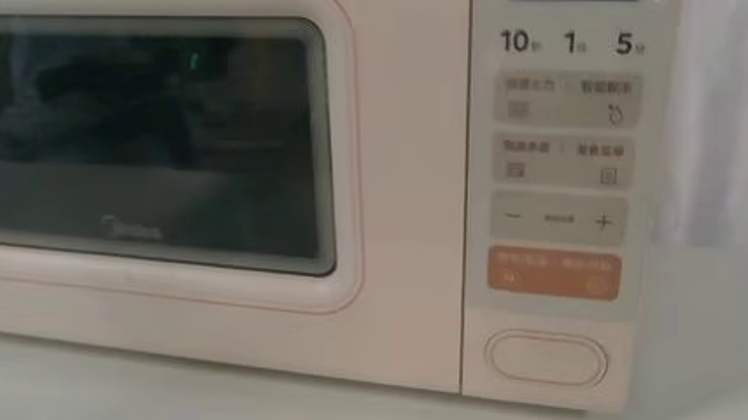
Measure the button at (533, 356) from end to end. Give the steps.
Actual size ≈ 5.7 cm
Endpoints: (485, 352), (607, 364)
Apparent size = √((607 - 485)² + (364 - 352)²) = 123 px
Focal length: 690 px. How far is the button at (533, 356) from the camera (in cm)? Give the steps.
Distance = focal length × actual size / apparent size = 690 × 5.7 / 123 = 32.0 cm
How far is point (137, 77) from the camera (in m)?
0.322
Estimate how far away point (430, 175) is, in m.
0.305
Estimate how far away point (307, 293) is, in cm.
34.6
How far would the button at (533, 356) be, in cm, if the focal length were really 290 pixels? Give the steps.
Distance = focal length × actual size / apparent size = 290 × 5.7 / 123 = 13.4 cm
